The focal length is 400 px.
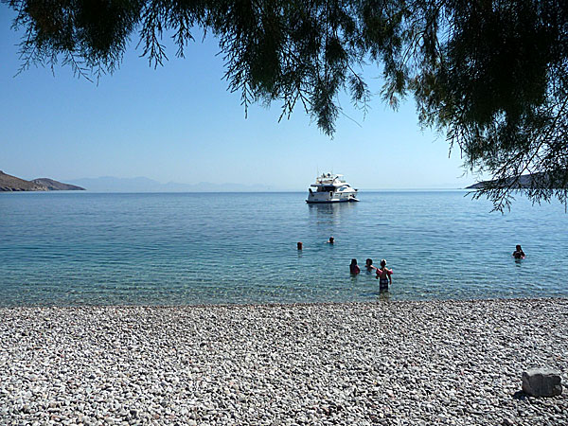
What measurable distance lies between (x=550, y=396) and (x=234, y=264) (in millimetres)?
15460

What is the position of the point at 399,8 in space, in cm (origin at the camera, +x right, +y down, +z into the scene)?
(119, -210, 410)

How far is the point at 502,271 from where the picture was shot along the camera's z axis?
1750cm

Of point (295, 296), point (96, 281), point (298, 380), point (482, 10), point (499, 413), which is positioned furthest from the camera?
point (96, 281)

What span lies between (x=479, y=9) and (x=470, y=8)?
9 centimetres

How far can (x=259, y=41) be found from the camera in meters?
3.23

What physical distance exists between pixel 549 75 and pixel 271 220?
47.4 m

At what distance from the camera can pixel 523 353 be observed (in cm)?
705

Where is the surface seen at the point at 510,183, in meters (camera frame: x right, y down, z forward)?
(2.04, -0.27, 3.57)

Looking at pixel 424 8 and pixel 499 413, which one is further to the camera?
pixel 499 413

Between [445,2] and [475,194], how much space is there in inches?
71.2

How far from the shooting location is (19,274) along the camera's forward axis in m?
17.5

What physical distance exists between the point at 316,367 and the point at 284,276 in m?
9.91

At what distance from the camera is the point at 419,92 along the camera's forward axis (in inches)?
197

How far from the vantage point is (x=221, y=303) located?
12.5 meters

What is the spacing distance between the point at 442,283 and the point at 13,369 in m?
13.3

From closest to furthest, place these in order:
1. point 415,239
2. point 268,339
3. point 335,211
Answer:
point 268,339 < point 415,239 < point 335,211

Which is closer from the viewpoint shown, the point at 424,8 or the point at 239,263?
the point at 424,8

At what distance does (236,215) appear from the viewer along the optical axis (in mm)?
60406

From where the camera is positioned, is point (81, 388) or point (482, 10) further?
point (81, 388)

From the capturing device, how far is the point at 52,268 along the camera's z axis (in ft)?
62.0

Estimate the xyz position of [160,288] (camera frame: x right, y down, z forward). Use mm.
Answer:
(-4547, 2770, 14625)

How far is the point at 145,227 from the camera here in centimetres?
4038
